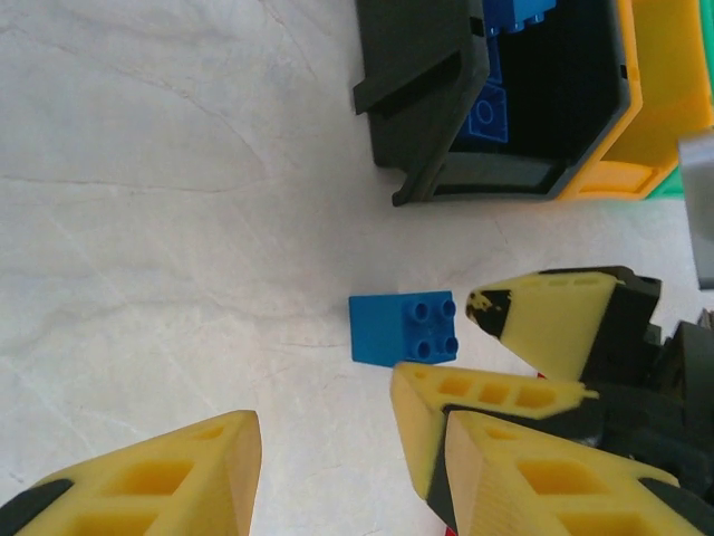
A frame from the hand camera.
[request] Please tell me the depth of pixel (x=524, y=88) as seen from the camera. (in inches) Tell me briefly.
[reply] Roughly 10.1 inches from the viewpoint.
[request] Give me the depth of pixel (x=253, y=453). (in inches) Tell me briefly.
[reply] 3.4 inches or so.
[request] Please report the distance between the lens and pixel (x=630, y=179). (in inches) Answer in a sentence.
[reply] Its depth is about 11.7 inches.
